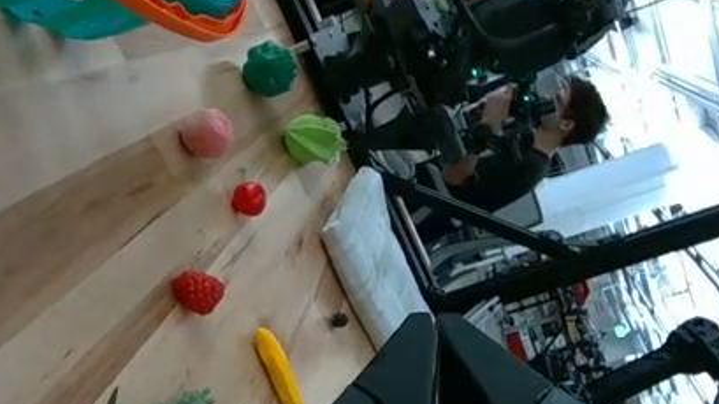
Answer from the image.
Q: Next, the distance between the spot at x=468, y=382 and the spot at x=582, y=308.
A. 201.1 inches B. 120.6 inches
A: A
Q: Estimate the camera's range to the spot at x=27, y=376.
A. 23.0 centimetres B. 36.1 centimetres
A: A
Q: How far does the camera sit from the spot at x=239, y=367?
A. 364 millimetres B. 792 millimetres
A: A
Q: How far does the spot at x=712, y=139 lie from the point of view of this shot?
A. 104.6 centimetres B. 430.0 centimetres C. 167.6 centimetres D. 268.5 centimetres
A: B
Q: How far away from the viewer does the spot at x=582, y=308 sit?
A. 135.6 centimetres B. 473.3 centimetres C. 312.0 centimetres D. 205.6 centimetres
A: B
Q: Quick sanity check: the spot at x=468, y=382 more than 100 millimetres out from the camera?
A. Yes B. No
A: B
